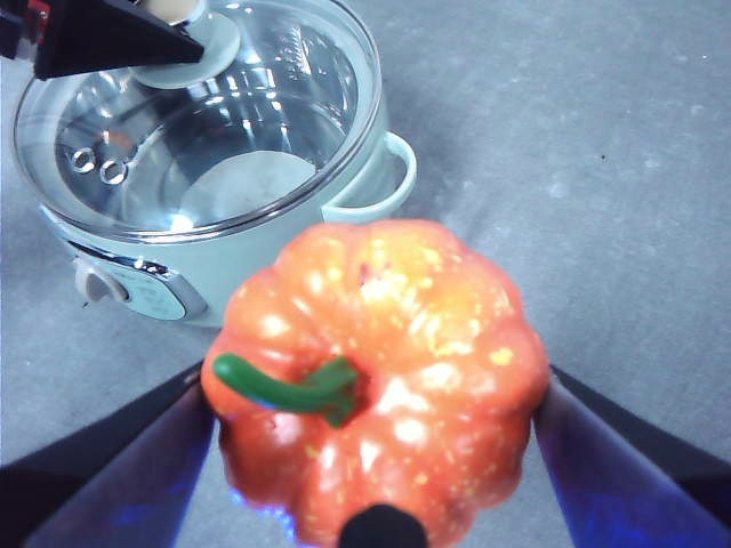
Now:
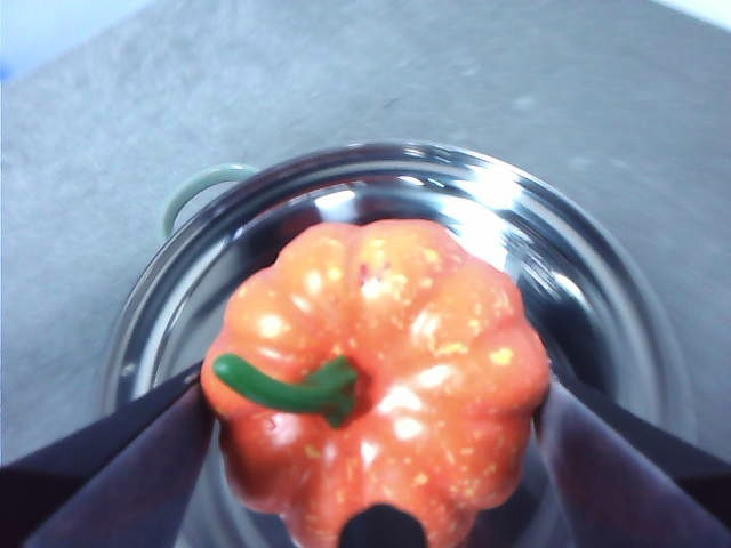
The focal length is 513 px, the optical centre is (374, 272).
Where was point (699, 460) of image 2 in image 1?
on the gripper
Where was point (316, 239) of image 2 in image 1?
moved
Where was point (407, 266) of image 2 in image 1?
moved
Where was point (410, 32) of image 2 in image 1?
out of view
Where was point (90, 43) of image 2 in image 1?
out of view
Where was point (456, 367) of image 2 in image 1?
moved
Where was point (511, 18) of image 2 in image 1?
out of view
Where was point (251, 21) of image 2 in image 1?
out of view
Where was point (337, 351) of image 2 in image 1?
moved
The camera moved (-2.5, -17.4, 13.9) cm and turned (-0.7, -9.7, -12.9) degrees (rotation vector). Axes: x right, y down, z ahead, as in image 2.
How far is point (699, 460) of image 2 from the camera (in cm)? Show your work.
Match in image 1: it moves with the camera, so can't triangulate
Depth: about 8.5 cm
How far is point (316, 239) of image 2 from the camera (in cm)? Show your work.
Match in image 1: it moved, so can't triangulate
Depth: about 12.3 cm
